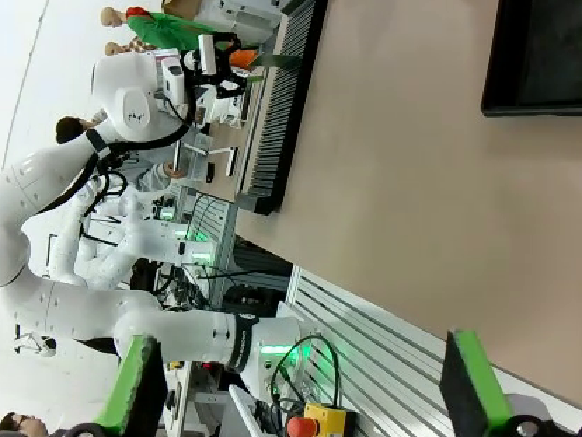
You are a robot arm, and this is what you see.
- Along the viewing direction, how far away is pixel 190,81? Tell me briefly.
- 936mm from the camera.
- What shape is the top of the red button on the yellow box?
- Round
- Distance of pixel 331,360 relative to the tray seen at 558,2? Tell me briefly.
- Estimated: 755mm.
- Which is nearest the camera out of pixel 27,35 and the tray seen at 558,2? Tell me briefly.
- The nearer one is the tray seen at 558,2.
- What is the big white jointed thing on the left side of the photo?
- A robot arm
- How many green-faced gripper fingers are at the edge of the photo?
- Two
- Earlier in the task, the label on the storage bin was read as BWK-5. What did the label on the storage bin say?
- BWK-5
